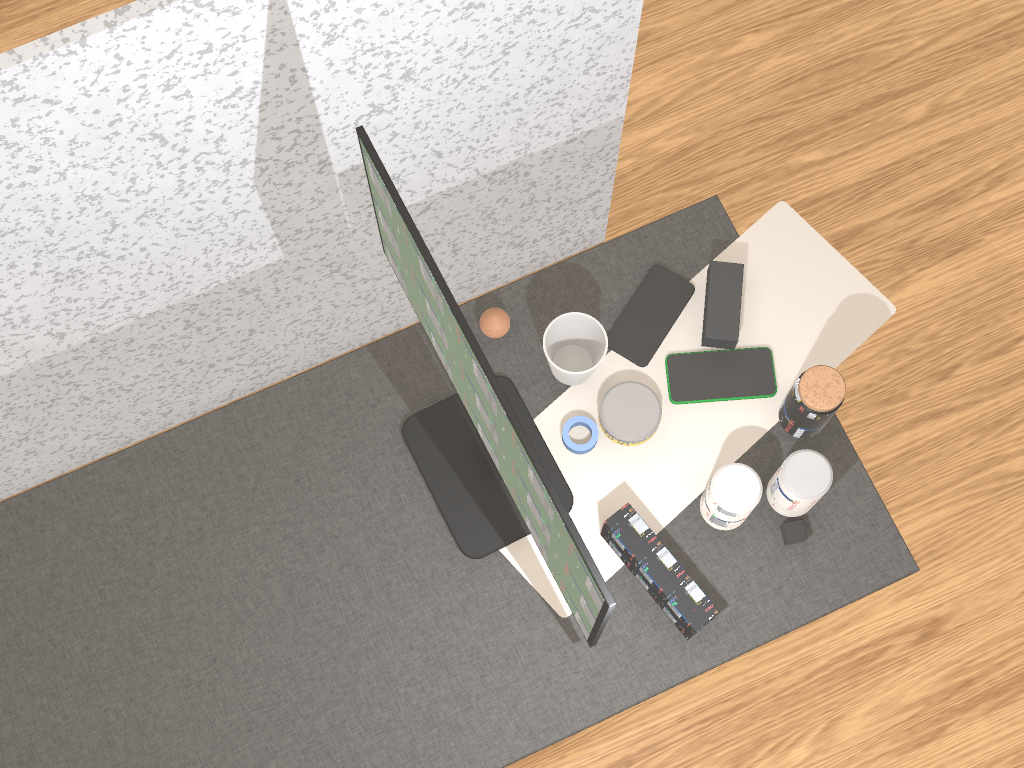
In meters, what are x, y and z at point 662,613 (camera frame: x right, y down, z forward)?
(0.199, 0.304, 1.921)

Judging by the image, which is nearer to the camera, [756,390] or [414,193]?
[756,390]

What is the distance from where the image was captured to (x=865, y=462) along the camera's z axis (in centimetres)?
281.6

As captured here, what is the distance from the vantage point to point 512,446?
1.558 m

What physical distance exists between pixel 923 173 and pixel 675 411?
4.143 feet

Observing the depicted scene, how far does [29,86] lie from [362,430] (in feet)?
2.087

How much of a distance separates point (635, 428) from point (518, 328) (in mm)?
224

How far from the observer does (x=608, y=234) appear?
2.952 metres

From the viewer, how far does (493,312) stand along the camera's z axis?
6.556ft

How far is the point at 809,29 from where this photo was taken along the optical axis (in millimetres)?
3086

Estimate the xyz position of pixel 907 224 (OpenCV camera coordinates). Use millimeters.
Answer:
(807, -326, 2959)

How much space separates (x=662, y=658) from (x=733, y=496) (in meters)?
0.241

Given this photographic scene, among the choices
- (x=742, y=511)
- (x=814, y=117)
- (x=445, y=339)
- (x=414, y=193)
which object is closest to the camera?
(x=445, y=339)

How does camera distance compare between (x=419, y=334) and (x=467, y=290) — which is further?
(x=467, y=290)

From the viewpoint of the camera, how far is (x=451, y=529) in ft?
6.372

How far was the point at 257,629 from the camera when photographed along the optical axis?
191.5 centimetres

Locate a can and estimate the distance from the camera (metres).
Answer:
[799,483], 1.847 metres

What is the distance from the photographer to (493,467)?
1963 mm
